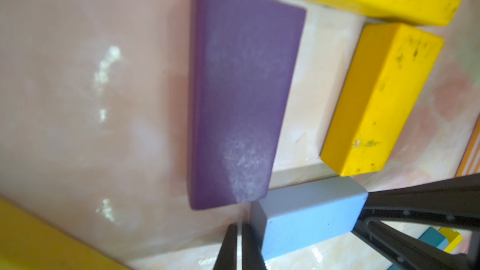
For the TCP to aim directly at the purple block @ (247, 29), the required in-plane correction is 0.1cm right and 8.8cm up.
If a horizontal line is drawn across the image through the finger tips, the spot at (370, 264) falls below it.
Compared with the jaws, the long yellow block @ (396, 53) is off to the right.
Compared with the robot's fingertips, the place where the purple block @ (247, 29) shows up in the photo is higher.
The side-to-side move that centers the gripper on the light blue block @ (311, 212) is 3.2cm right.
